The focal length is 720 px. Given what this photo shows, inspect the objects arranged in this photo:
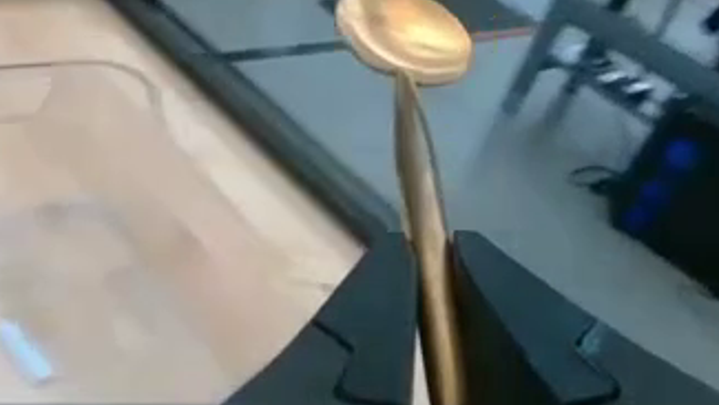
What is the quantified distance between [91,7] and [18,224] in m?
0.324

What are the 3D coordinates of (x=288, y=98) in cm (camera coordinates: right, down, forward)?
(-23.9, -35.3, 239.7)

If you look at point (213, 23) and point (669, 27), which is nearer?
point (213, 23)

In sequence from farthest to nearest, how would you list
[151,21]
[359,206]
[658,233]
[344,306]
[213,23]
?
1. [213,23]
2. [658,233]
3. [151,21]
4. [359,206]
5. [344,306]

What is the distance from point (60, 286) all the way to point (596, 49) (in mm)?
2797

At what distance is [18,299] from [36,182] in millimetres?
105

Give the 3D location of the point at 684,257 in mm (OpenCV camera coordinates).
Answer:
(1065, 178, 2364)

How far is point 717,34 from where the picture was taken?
9.336 feet

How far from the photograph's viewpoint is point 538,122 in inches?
114.88

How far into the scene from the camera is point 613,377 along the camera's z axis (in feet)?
0.212

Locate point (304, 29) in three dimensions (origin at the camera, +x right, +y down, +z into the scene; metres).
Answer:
(-0.222, -0.694, 2.823)

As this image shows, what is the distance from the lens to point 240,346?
0.444 metres

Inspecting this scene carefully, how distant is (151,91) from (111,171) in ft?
0.400

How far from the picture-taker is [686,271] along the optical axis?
2.370 m

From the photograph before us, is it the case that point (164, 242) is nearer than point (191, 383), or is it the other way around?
point (191, 383)

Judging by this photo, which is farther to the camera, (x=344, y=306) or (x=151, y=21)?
(x=151, y=21)

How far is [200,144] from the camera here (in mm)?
587

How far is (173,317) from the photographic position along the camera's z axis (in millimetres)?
443

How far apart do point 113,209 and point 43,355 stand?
0.129 meters

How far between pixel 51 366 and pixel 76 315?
0.037 metres

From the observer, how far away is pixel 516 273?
0.295 feet

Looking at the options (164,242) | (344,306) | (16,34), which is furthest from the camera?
(16,34)

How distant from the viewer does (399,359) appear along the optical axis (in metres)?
0.068
